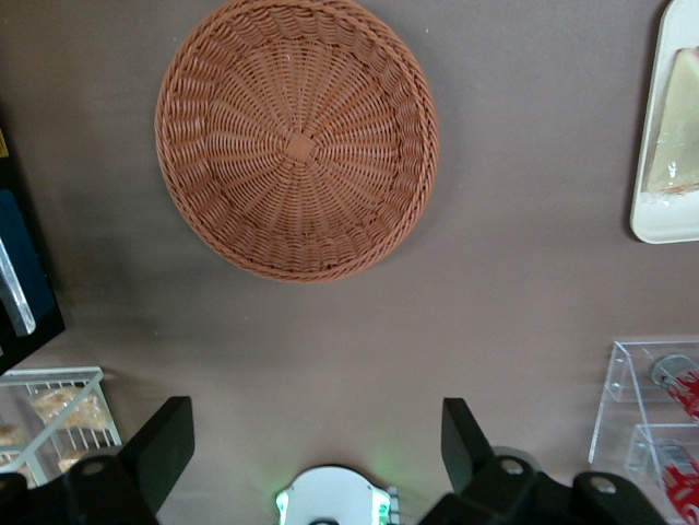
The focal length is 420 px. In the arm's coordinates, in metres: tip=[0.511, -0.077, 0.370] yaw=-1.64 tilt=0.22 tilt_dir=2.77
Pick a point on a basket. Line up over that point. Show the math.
Basket: at (297, 139)
Where the gripper would land: (360, 201)
Gap right in the picture: about -0.069 m
Gap up in the picture: about 0.070 m
Picture right, in the arm's axes = (cos(yaw), sin(yaw)) = (cos(-1.64), sin(-1.64)) = (-0.069, -0.998)
Picture up, in the arm's axes = (-sin(yaw), cos(yaw)) = (0.998, -0.069)
Move = gap right * picture right + gap up * picture up = -0.069 * (-0.069, -0.998) + 0.070 * (0.998, -0.069) = (0.075, 0.064) m
Target = tip + move = (0.511, -0.077) + (0.075, 0.064) = (0.586, -0.013) m
Distance to move = sqrt(0.075^2 + 0.064^2) = 0.099 m
Lined up before moving (within 0.02 m)? 0.099 >= 0.02, so no
